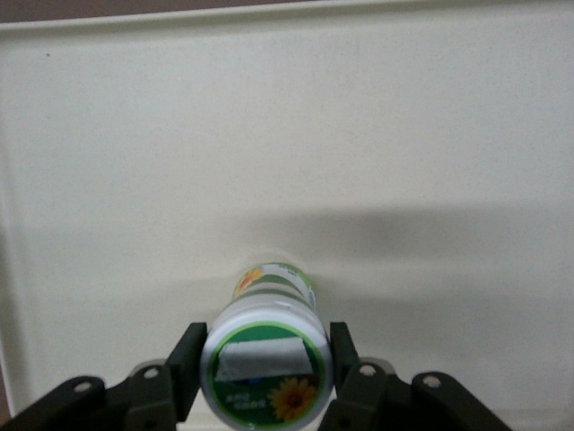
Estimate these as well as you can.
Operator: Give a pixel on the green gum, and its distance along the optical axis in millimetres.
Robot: <266, 355>, 130 mm
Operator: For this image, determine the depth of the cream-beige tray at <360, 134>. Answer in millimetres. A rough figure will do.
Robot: 203 mm
